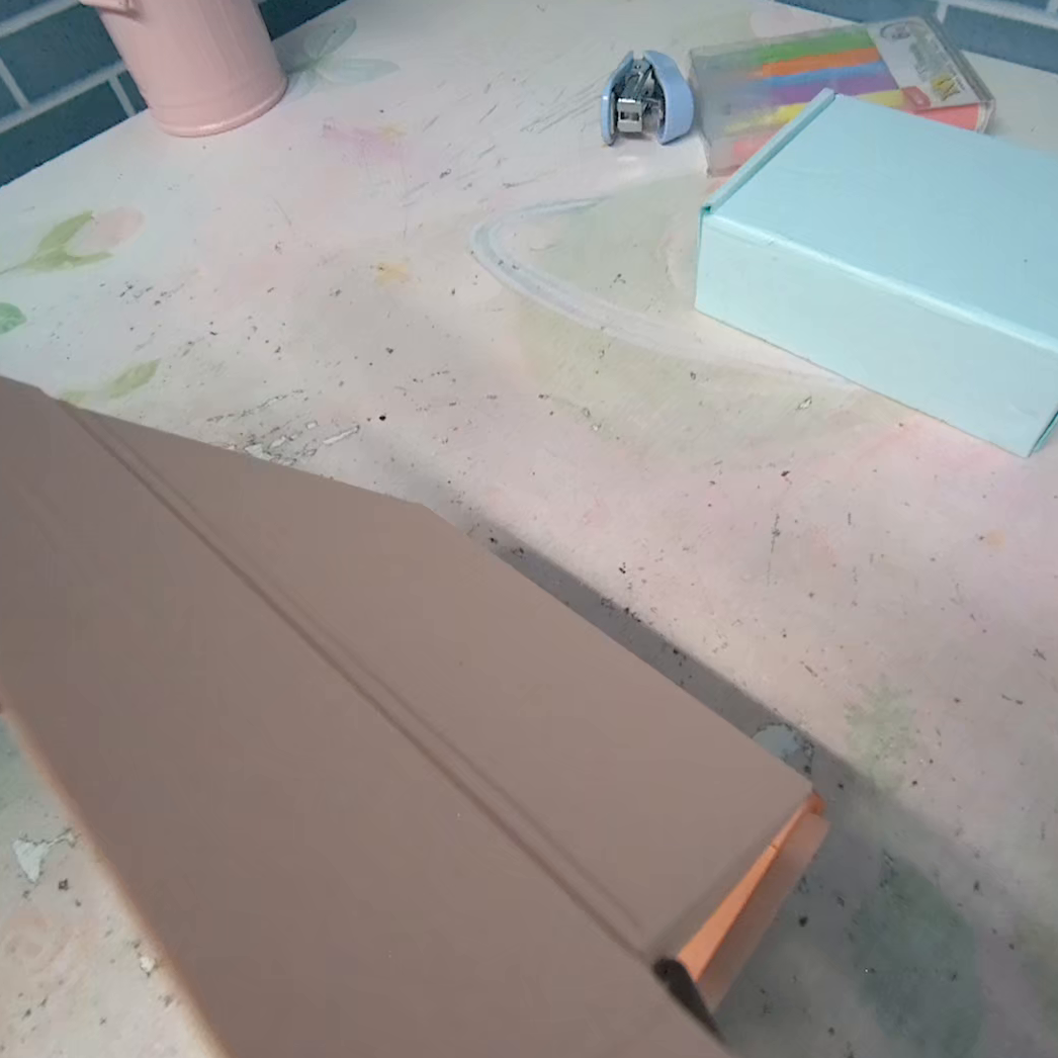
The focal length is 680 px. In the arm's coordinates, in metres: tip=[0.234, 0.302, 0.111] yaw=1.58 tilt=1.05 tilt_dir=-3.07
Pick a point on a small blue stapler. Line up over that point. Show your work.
Small blue stapler: pixel (649, 95)
Where the gripper would land: (610, 1040)
Gap right in the image ≈ 0.044 m
Gap up in the image ≈ 0.418 m
Image right, in the arm's axes = (cos(yaw), sin(yaw)) = (cos(1.58), sin(1.58)) = (-0.009, 1.000)
Image up, in the arm's axes = (-sin(yaw), cos(yaw)) = (-1.000, -0.009)
Move = gap right × image right + gap up × image up = 0.044 × (-0.009, 1.000) + 0.418 × (-1.000, -0.009) = (-0.418, 0.040) m
Target = tip + move = (0.234, 0.302) + (-0.418, 0.040) = (-0.184, 0.342) m
Length of the move = √((-0.418)² + 0.040²) = 0.420 m
Lined up to begin with (within 0.02 m)? 0.420 ≥ 0.02, so no
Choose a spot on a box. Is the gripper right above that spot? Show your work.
Box: pixel (947, 260)
Where the gripper would land: (610, 1040)
Gap right in the image ≈ 0.137 m
Gap up in the image ≈ 0.225 m
Image right, in the arm's axes = (cos(yaw), sin(yaw)) = (cos(1.58), sin(1.58)) = (-0.009, 1.000)
Image up, in the arm's axes = (-sin(yaw), cos(yaw)) = (-1.000, -0.009)
Move = gap right × image right + gap up × image up = 0.137 × (-0.009, 1.000) + 0.225 × (-1.000, -0.009) = (-0.226, 0.135) m
Target = tip + move = (0.234, 0.302) + (-0.226, 0.135) = (0.008, 0.437) m
Length of the move = √((-0.226)² + 0.135²) = 0.263 m
Lined up (within 0.02 m)? 0.263 ≥ 0.02, so no
